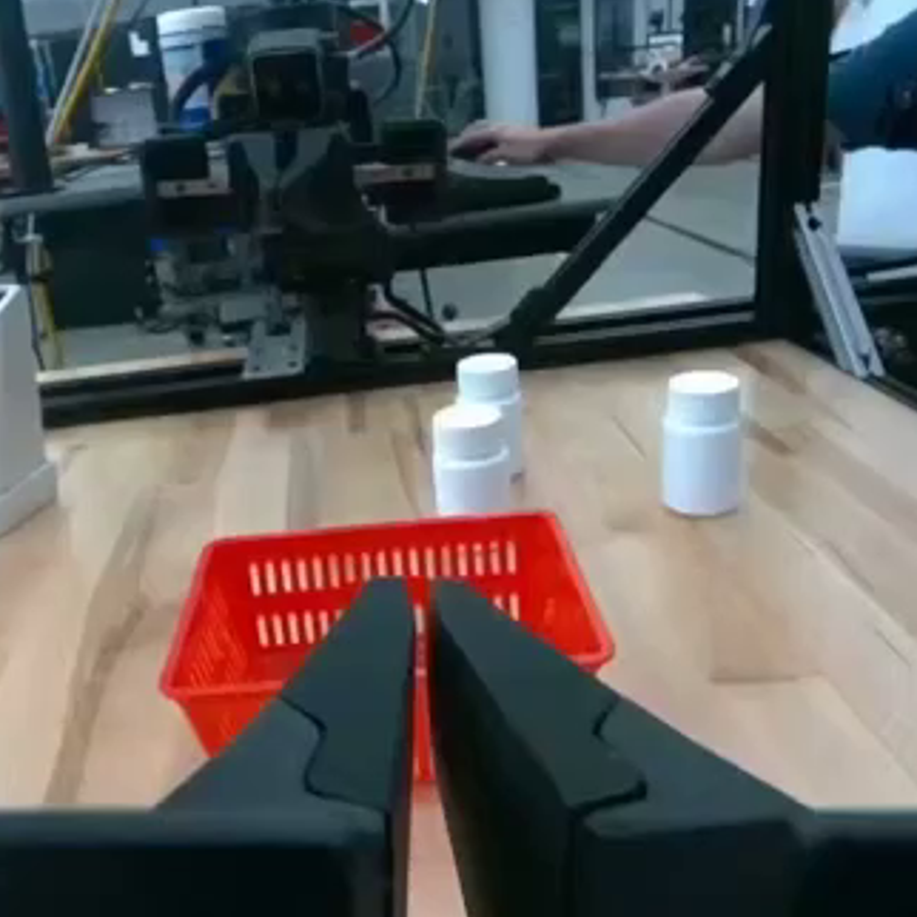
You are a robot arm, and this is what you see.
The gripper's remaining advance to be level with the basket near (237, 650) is 0.246 meters.
